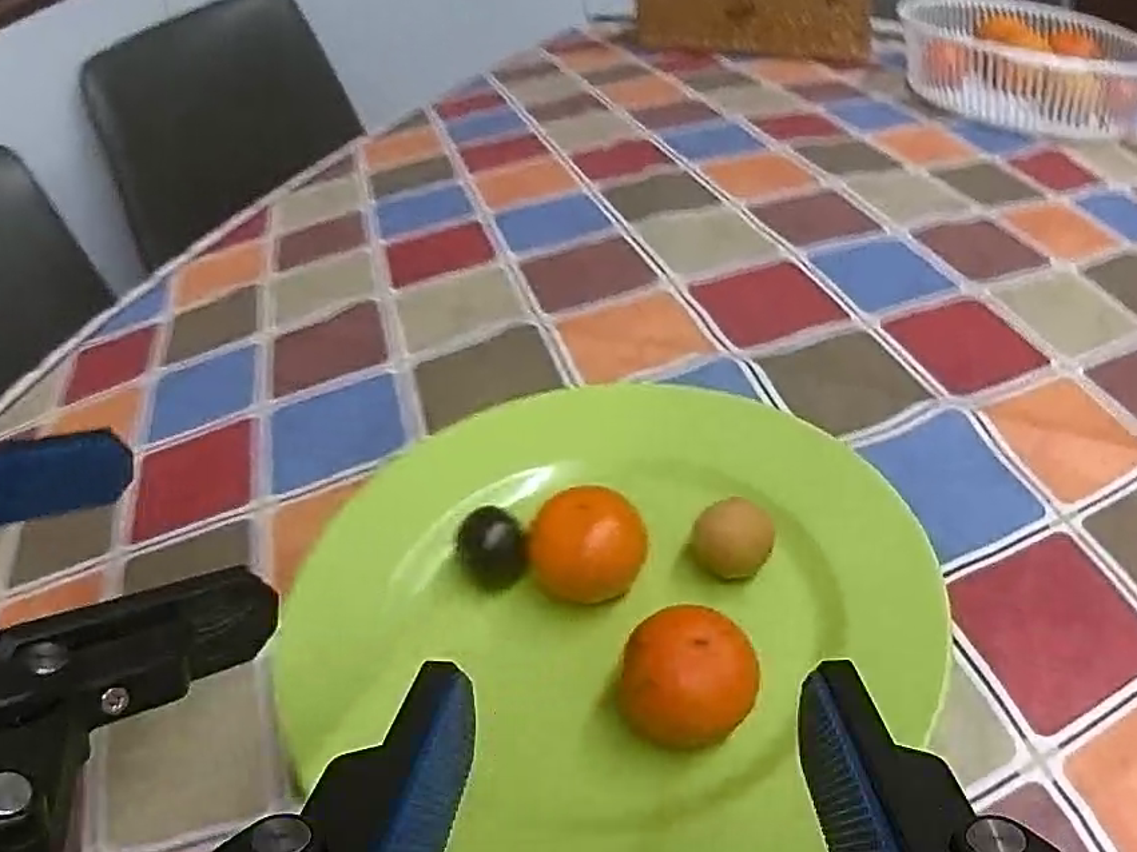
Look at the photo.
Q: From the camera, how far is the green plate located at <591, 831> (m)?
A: The depth is 0.210 m.
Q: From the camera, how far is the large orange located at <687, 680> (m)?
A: The depth is 0.221 m.
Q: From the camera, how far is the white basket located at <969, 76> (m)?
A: The depth is 0.624 m.
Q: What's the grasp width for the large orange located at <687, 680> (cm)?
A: 3.8 cm
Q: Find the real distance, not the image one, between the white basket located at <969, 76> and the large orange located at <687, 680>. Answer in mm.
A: It's about 628 mm.
